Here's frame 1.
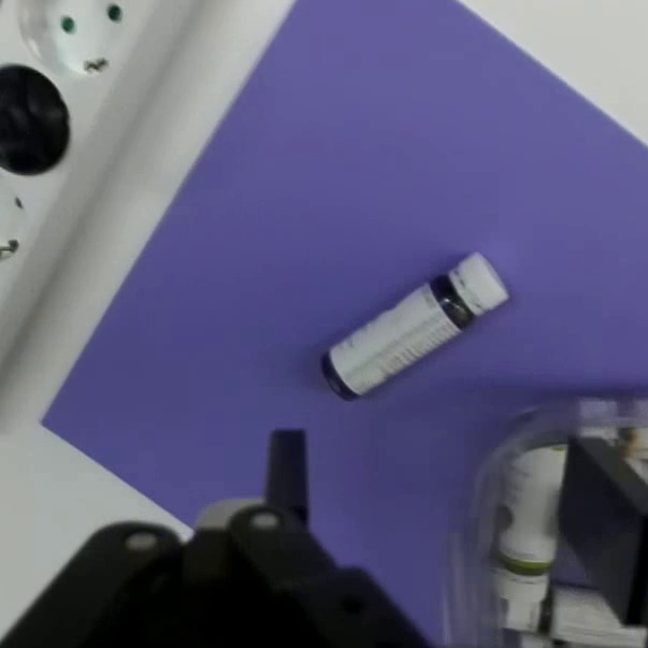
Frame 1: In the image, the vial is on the right.
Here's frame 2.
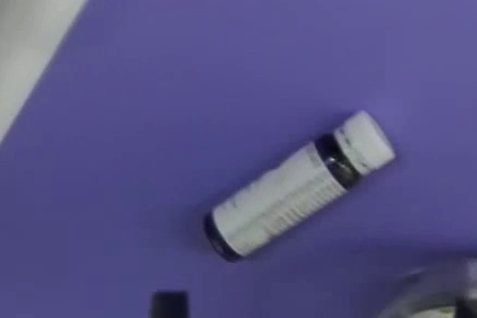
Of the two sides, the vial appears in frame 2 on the right.
